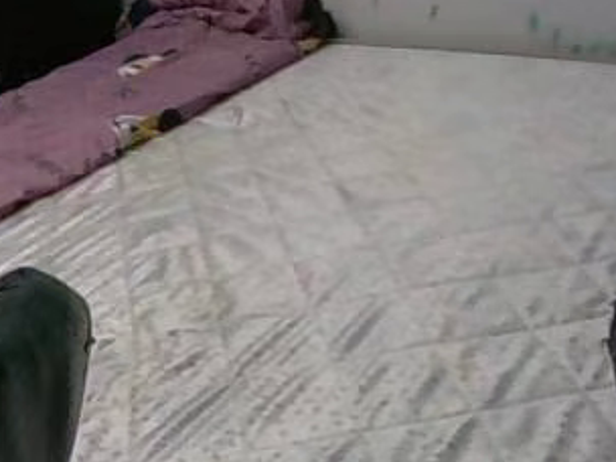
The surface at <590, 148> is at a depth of 108.1 centimetres.
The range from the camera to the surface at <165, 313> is 86.2 centimetres.
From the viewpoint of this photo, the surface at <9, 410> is 7.3 centimetres away.
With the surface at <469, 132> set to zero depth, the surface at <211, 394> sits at -44.3 centimetres.
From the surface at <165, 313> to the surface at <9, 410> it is 80.2 centimetres.
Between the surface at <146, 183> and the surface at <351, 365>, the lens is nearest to the surface at <351, 365>.
